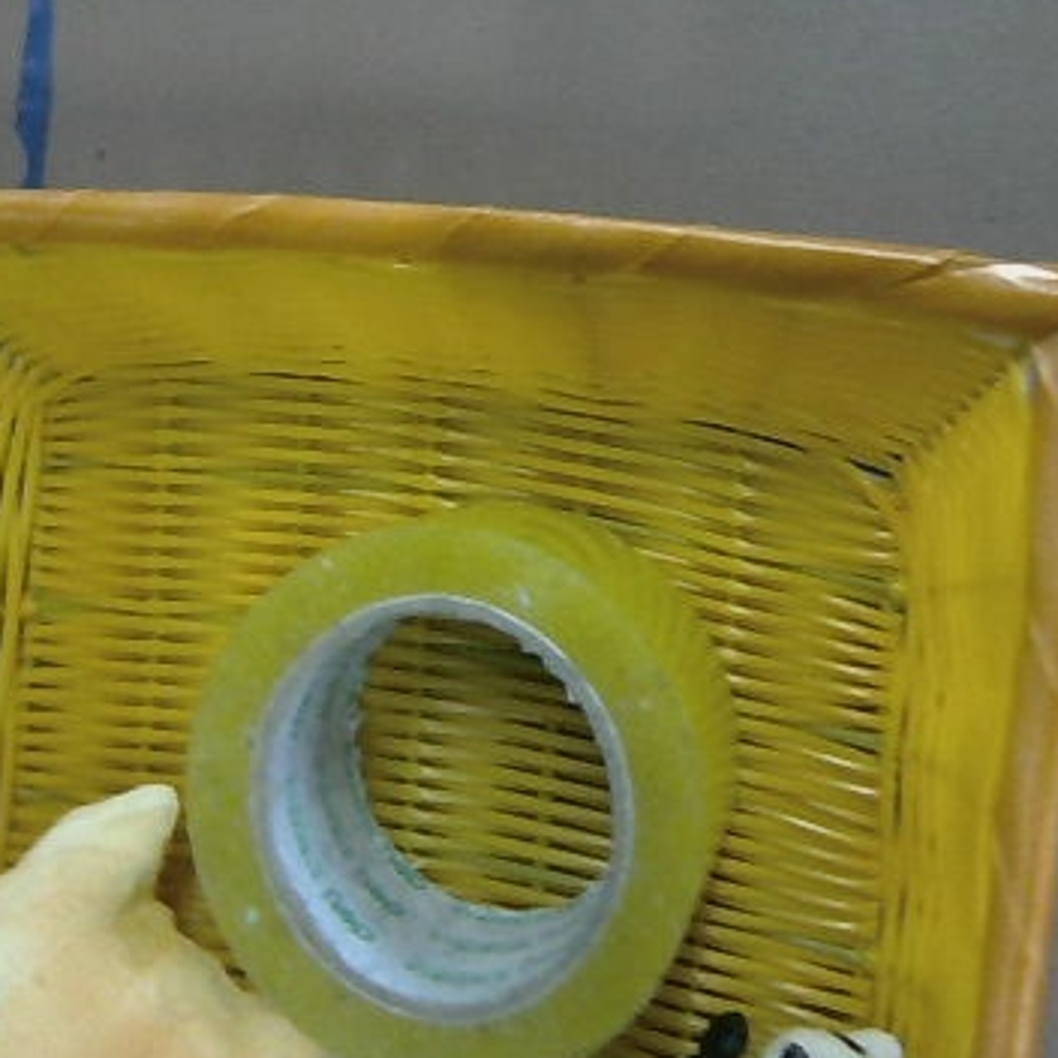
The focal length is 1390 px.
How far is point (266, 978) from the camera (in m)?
0.291
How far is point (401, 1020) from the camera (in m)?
0.284
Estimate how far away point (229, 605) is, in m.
0.343
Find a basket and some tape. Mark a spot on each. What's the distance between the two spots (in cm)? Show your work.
Basket: pixel (43, 428), depth ≈ 35.1 cm
Tape: pixel (404, 975), depth ≈ 29.3 cm
Gap across the image ≈ 15.2 cm
Depth gap = 35.1 - 29.3 = 5.8 cm
Straight-line distance = √(gap across the image² + depth gap²) = √(15.2² + 5.8²) = 16.3 cm
